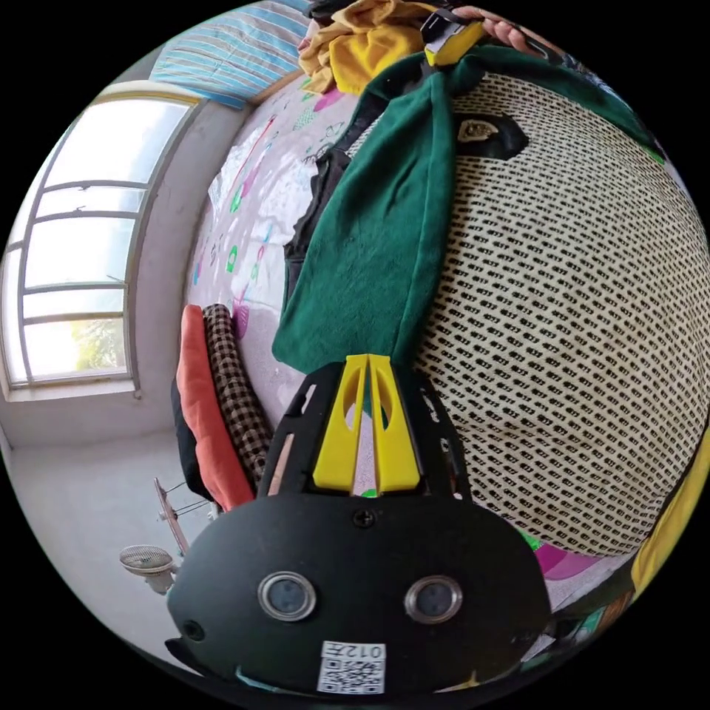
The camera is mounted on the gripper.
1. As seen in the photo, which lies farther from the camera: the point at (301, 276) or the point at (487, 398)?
The point at (301, 276)
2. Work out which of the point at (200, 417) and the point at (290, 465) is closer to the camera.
The point at (290, 465)
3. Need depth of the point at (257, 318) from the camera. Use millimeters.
463 millimeters
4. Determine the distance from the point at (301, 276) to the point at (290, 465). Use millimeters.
287 millimeters
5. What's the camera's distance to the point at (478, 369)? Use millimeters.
184 millimeters
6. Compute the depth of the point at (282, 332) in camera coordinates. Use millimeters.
323 millimeters
